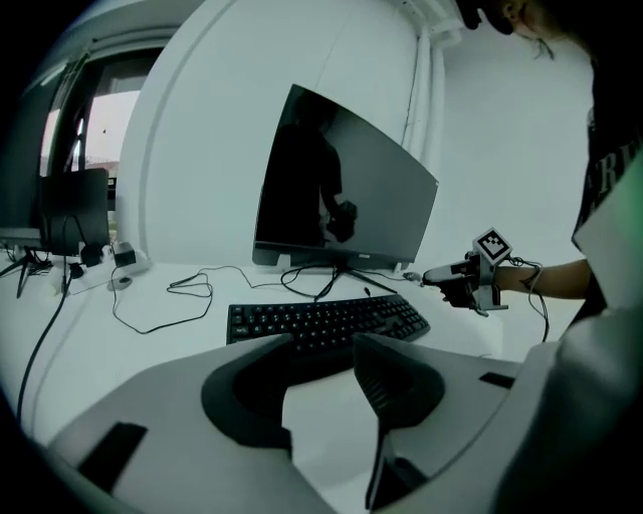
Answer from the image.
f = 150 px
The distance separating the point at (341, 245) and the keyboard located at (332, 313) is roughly 18.8 cm.
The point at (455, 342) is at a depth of 30.0 cm.
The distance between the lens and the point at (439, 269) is 26.9 cm.
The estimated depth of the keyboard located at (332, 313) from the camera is 27.9 cm.
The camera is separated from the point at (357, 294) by 44.2 cm.
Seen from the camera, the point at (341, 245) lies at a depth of 40.1 cm.
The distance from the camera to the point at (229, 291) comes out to 30.4 cm.
